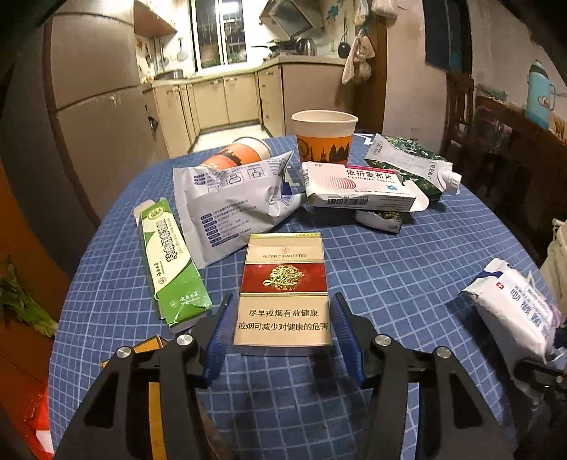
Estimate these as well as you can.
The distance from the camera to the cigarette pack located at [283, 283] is 5 inches.
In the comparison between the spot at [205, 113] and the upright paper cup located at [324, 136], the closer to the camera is the upright paper cup located at [324, 136].
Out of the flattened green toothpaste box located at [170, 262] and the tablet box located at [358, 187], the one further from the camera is the tablet box.
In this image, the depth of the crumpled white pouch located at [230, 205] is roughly 7 inches.
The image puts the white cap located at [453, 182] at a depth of 7 inches.
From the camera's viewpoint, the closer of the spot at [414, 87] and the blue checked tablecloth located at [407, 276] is the blue checked tablecloth located at [407, 276].
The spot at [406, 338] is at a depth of 5 inches.
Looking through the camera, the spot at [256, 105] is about 94 inches away.
